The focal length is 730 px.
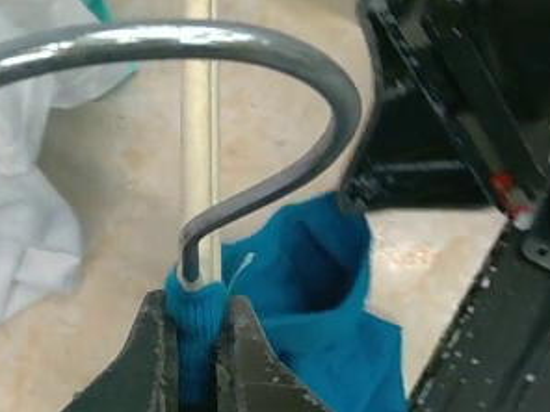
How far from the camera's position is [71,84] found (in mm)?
407

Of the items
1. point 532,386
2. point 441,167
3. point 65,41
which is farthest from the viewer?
point 532,386

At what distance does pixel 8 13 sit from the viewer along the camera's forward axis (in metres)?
0.35

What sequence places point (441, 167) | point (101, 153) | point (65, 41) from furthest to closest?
1. point (101, 153)
2. point (441, 167)
3. point (65, 41)

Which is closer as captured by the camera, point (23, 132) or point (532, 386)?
point (23, 132)

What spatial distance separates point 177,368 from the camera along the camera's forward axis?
104 millimetres

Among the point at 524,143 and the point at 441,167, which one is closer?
the point at 524,143

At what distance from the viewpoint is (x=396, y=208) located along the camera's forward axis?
33.2cm

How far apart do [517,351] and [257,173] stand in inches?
9.22

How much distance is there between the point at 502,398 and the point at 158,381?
48.1 cm

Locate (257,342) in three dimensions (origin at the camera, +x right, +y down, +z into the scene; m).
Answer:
(-0.003, 0.022, 0.116)

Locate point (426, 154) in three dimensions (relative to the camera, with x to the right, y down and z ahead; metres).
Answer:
(0.061, -0.021, 0.303)

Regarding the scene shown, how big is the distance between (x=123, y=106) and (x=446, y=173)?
0.37 m

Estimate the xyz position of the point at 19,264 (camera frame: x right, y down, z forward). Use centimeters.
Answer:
(-19.0, 4.4, 52.4)

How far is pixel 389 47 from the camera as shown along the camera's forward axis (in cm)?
26.6

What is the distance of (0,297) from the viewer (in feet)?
1.75

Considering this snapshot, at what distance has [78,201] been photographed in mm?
581

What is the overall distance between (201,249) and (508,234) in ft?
1.55

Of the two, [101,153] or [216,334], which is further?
[101,153]

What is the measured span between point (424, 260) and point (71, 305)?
274 millimetres

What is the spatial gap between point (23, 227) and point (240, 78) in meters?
0.23

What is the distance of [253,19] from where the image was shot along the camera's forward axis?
62.8 cm

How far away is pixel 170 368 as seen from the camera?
4.03 inches
